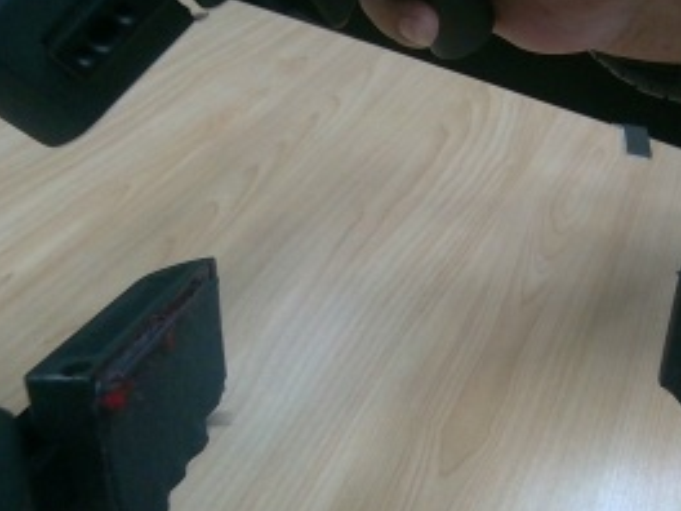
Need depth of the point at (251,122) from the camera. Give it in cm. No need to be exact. roughly 48 cm
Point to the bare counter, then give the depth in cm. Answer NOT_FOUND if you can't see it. (388,300), 35 cm
